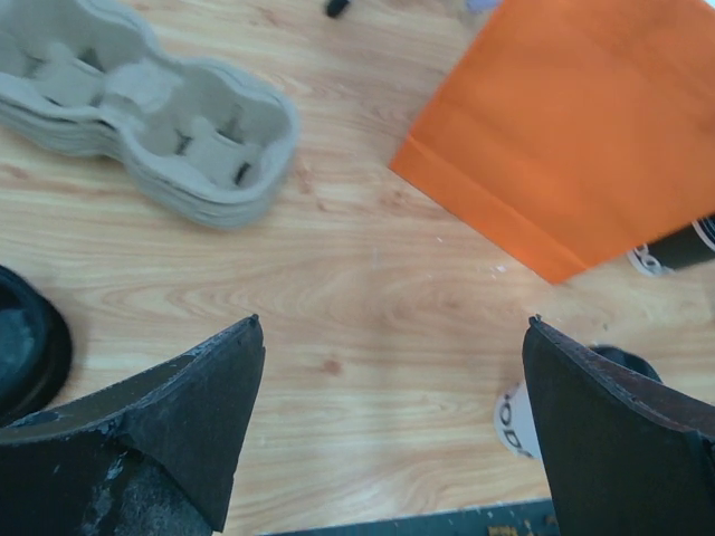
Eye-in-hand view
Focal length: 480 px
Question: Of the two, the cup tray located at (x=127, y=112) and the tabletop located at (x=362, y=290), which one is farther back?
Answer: The tabletop.

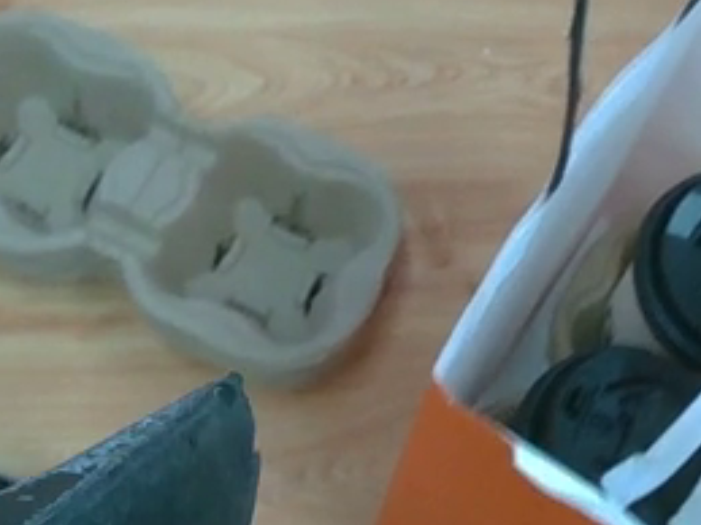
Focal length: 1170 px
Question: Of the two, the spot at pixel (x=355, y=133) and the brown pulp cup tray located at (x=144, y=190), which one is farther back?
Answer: The spot at pixel (x=355, y=133).

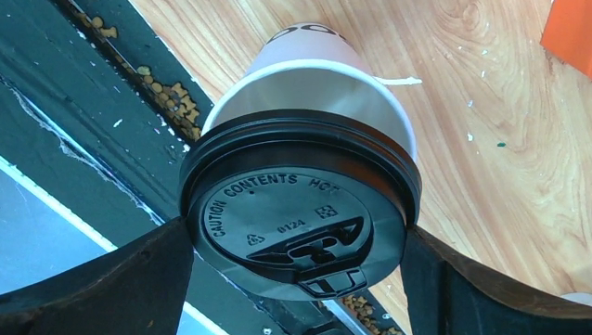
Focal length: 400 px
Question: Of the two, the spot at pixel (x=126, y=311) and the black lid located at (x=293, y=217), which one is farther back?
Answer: The black lid located at (x=293, y=217).

